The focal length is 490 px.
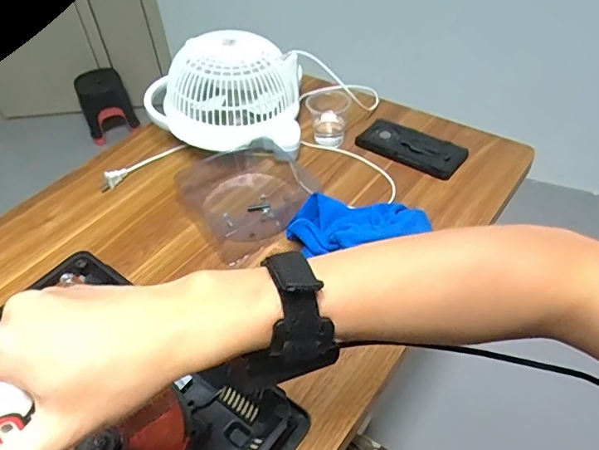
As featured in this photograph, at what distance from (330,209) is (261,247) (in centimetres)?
10.8

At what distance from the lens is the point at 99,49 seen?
2.440 metres

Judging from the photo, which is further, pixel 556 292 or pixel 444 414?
pixel 444 414

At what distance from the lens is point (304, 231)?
63.3cm

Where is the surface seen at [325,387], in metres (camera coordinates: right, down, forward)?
(0.027, 0.171, 0.520)

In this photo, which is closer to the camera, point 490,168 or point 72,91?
point 490,168

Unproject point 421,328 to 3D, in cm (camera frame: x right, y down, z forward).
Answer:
(7.5, 6.3, 30.3)

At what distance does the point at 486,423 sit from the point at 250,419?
0.773 m

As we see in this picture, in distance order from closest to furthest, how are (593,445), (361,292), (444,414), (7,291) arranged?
(361,292) < (7,291) < (593,445) < (444,414)

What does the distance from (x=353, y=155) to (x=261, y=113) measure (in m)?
0.166

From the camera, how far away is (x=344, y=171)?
2.622 ft

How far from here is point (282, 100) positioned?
82.6cm

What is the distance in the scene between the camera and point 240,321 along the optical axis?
0.268 meters

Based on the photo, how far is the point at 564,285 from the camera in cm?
28.9

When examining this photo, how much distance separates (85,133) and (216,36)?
2.043 meters

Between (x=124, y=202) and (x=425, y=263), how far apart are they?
1.981 feet

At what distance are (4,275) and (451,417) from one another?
3.071 ft

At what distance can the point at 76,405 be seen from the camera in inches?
9.88

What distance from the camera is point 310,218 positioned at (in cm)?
65.0

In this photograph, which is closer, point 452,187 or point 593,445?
point 452,187

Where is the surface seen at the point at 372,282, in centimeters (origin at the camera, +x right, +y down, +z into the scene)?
(4.2, 3.4, 28.9)

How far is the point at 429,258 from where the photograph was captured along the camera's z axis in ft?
0.970

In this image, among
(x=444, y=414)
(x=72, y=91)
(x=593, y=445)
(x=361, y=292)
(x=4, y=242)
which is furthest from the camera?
(x=72, y=91)
